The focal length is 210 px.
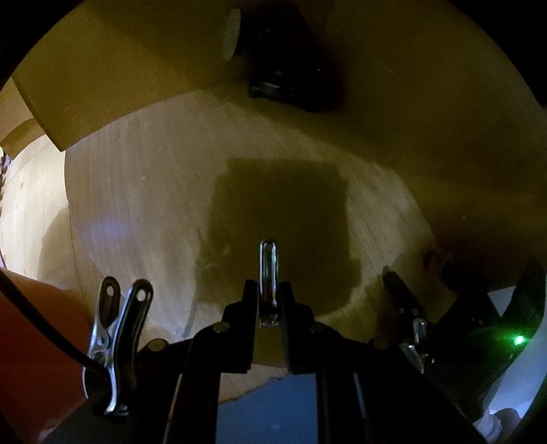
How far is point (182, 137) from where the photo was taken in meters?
0.185

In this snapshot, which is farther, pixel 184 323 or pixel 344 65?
pixel 344 65

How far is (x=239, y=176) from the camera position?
180 mm

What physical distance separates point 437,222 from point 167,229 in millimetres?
290

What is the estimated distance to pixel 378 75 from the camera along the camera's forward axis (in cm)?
16.8

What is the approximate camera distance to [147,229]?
15.4 cm

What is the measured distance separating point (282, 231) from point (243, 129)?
0.380 ft

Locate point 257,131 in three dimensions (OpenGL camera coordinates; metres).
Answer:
(-0.008, 0.105, -0.200)

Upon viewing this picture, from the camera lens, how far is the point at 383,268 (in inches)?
6.88

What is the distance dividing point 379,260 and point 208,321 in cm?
15.9

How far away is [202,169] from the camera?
0.582 ft

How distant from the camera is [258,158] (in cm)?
18.9

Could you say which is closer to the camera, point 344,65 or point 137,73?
point 137,73

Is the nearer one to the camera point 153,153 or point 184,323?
point 184,323

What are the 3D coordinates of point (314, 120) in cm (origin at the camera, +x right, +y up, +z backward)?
(5.9, 13.4, -21.9)

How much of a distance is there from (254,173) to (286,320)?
13.4 centimetres

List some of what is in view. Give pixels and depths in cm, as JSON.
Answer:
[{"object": "black fitting", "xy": [283, 79], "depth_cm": 18.9}]

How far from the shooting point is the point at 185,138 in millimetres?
185
